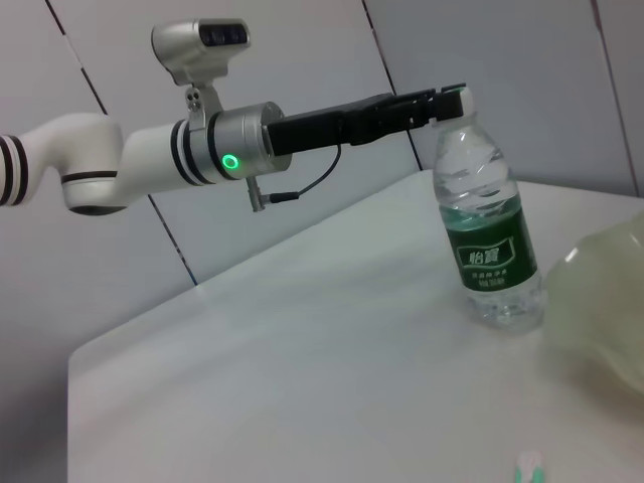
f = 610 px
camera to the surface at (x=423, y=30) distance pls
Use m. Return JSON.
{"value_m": 0.821}

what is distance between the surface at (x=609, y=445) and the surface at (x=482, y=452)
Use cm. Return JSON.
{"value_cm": 7.1}

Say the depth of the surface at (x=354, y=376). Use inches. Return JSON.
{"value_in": 19.5}

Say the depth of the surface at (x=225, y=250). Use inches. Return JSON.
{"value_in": 35.5}

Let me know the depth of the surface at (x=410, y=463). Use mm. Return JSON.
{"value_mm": 384}

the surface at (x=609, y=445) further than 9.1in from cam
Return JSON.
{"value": true}

